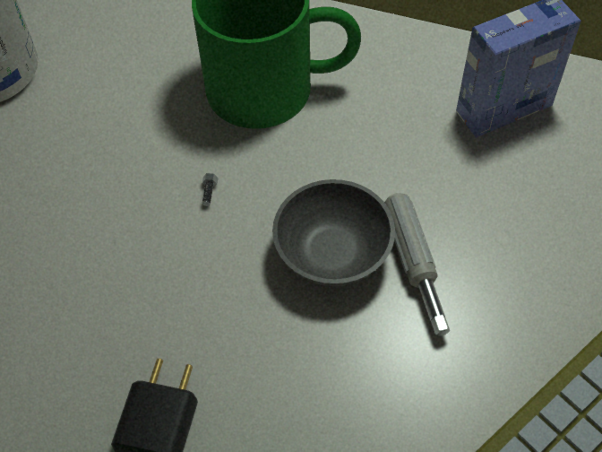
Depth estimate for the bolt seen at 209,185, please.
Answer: That's 62.5 centimetres.
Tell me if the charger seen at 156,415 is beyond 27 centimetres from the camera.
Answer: Yes
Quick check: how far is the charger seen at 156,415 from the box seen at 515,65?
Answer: approx 32.5 centimetres
